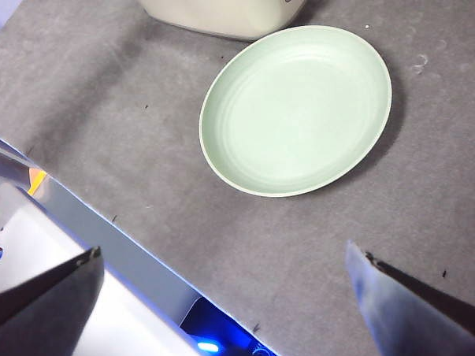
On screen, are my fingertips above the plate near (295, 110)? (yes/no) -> No
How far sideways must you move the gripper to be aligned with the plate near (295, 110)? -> Right: 72 mm
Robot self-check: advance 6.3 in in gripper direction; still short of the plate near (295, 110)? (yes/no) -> Yes
